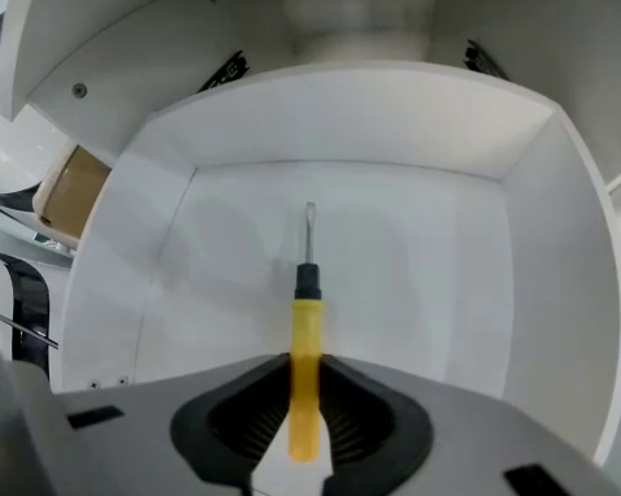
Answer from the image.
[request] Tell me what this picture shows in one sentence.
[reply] It shows a wrist or hand-held gripper's view of a yellow-handled screwdriver held over an open white drawer.
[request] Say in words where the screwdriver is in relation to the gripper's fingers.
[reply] The screwdriver is held between the gripper's two black fingers.
[request] Find the distance between the open drawer at (438, 274) and the camera.
[reply] ~12.1 cm
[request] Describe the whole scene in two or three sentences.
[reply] A gripper with black fingers holds a flat-tipped screwdriver with a yellow and black handle, its metal tip pointing away from the gripper. Beyond it is an open white drawer with nothing else visible inside. Part of a brown and white object and some black and white items can be seen at the left edge.
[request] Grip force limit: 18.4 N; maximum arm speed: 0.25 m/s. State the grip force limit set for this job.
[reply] 18.4 N
